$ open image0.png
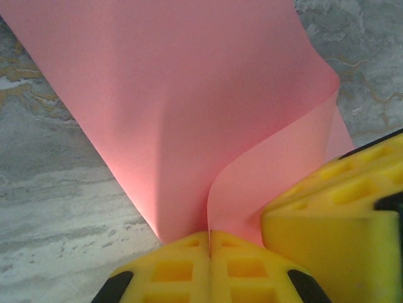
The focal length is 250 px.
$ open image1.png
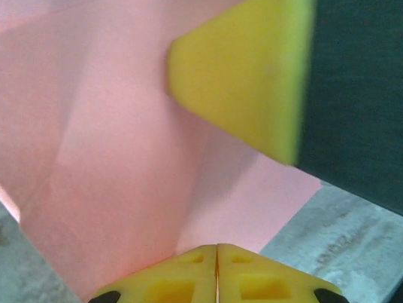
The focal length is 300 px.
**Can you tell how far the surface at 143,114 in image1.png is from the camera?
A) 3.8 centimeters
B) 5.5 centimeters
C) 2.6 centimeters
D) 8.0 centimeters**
D)

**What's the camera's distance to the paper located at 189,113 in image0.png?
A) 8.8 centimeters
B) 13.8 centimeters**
A)

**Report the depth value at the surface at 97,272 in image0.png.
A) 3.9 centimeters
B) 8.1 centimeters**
B)

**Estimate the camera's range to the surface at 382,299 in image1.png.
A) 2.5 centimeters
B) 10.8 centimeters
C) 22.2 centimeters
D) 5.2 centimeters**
C)

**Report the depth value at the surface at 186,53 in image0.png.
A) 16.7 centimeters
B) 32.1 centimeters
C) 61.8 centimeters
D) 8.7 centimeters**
D)

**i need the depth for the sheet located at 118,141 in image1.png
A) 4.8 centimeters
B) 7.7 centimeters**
B)

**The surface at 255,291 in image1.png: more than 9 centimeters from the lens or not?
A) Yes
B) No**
B)

